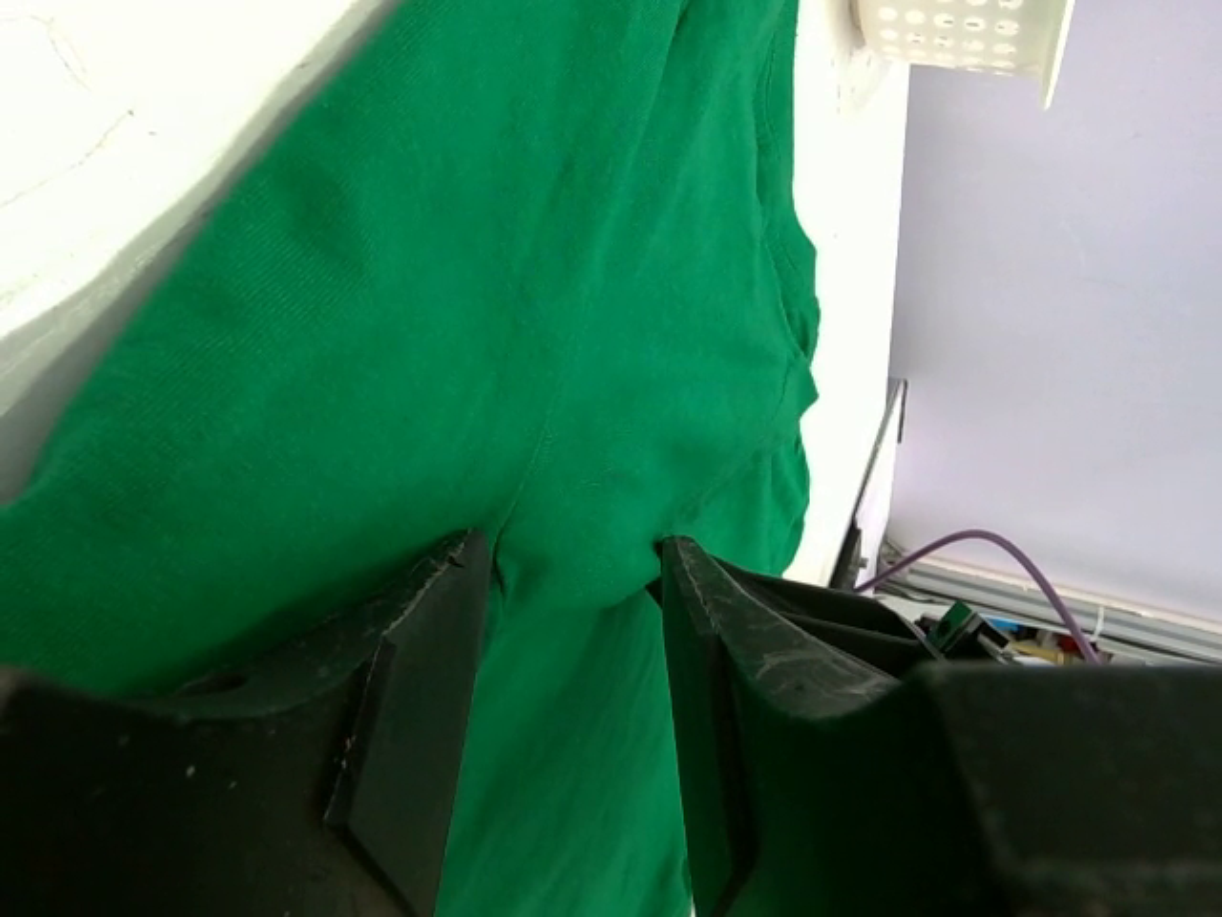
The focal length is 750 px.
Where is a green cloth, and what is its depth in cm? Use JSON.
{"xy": [499, 297], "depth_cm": 13.8}
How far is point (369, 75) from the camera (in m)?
0.102
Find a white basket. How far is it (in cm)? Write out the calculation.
Position in the image: (995, 37)
Opposite edges: (881, 53), (1062, 53)
Apparent span = 1062 − 881 = 181 px
True span ≈ 7.7 cm
Distance from the camera = focal length × true span ÷ apparent span = 750 × 7.7 ÷ 181 = 31.9 cm
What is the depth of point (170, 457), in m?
0.086
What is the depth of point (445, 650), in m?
0.127
